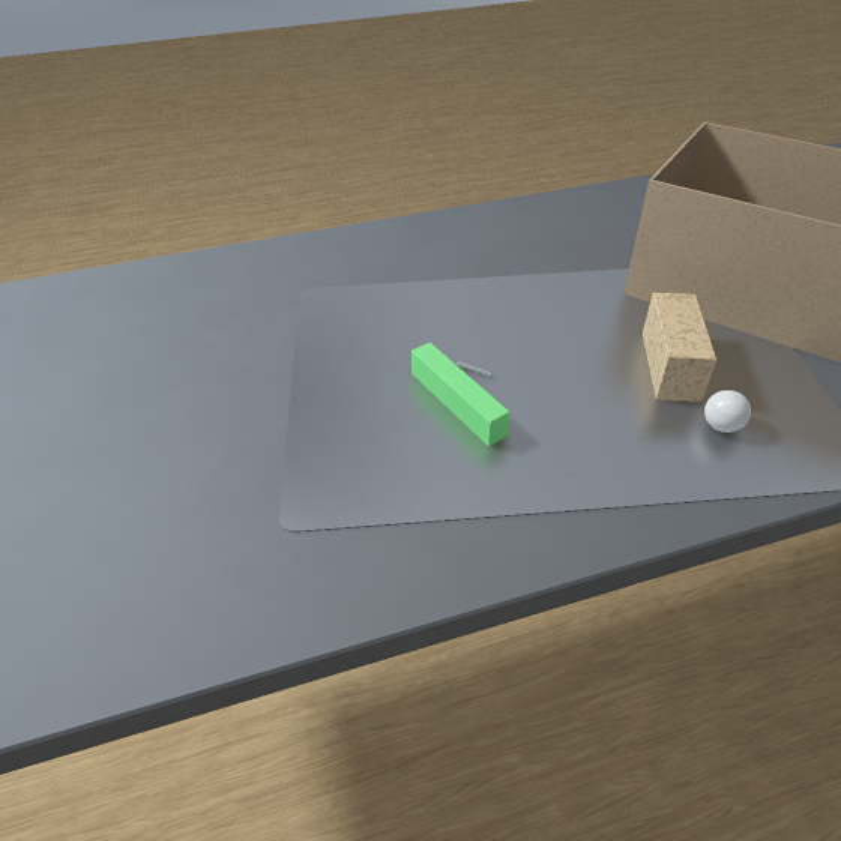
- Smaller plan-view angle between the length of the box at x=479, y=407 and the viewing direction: 33 deg
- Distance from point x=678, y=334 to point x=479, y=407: 18 cm
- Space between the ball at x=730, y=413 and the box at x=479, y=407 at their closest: 16 cm
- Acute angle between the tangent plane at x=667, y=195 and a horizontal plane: 90 deg
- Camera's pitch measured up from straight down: 46 deg
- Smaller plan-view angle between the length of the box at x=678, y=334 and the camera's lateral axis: 84 deg
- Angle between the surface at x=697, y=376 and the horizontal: 90 deg
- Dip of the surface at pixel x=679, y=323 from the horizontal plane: 0 deg
